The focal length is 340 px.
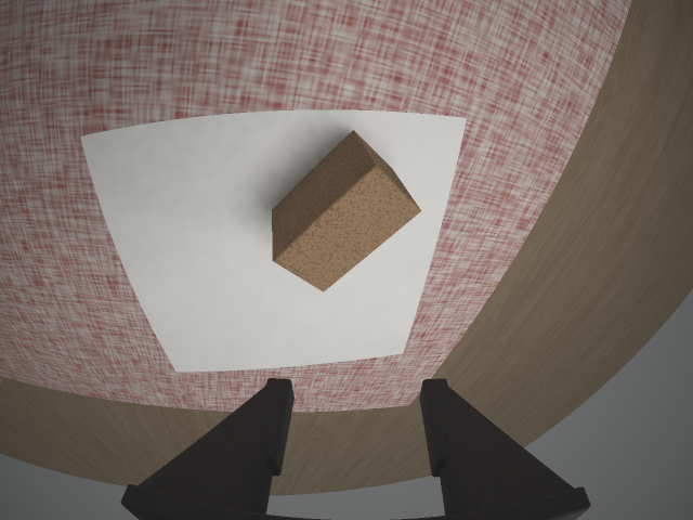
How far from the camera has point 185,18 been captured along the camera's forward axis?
157 mm

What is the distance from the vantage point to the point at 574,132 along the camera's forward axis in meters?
0.257

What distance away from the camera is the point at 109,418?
1.744 metres

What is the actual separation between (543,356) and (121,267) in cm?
264.4

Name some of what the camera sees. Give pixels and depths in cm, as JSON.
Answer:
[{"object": "box", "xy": [339, 213], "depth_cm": 19.8}]

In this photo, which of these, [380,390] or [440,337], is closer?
[440,337]

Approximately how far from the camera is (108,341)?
1.059 ft

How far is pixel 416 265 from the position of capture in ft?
1.079

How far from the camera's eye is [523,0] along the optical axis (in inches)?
6.94

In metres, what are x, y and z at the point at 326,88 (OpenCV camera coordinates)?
(-0.013, -0.115, 0.208)

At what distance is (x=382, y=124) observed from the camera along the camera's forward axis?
0.231 m

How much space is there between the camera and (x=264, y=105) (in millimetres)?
207

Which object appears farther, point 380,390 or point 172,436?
point 172,436

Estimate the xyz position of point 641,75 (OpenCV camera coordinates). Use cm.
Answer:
(120.5, -75.4, 86.3)

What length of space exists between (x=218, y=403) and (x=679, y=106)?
2132mm

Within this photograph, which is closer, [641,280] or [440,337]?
[440,337]

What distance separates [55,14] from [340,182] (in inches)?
9.34

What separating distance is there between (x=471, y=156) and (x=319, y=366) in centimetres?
30.2
